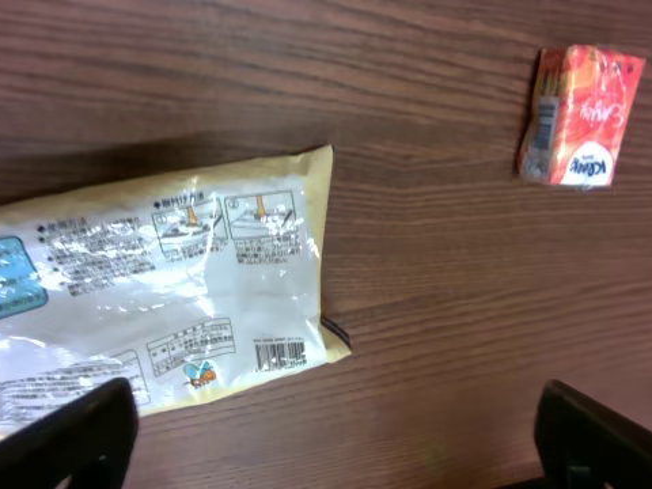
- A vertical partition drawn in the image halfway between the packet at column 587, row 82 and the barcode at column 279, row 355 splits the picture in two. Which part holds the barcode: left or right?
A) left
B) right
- A)
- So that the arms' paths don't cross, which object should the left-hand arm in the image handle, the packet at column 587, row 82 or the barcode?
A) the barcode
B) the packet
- A)
